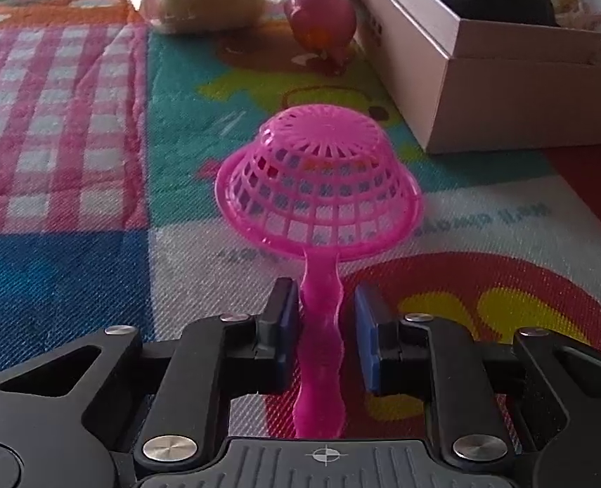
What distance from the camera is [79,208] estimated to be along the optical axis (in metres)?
0.197

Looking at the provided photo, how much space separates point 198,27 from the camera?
30.4 centimetres

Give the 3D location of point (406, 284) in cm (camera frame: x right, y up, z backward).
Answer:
(3.8, -1.5, -18.6)

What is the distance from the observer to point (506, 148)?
24.7 cm

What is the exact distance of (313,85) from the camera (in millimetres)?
276

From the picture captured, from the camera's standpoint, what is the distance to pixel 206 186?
8.42 inches

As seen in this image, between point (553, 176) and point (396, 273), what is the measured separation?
0.110 metres

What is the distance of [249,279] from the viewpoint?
0.182 meters

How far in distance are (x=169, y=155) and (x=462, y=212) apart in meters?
0.129

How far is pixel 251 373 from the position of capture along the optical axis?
9.7 centimetres

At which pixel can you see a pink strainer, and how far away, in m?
[320,190], 0.166 m

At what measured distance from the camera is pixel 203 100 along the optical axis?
25.9cm

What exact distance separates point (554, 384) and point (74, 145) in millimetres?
217

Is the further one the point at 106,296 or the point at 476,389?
the point at 106,296

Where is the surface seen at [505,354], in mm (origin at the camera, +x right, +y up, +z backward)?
(37, -21, -91)

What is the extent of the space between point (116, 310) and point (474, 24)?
0.577 feet

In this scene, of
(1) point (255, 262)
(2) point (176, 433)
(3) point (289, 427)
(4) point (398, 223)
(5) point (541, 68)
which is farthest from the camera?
(5) point (541, 68)

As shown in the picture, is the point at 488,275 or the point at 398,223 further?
the point at 488,275
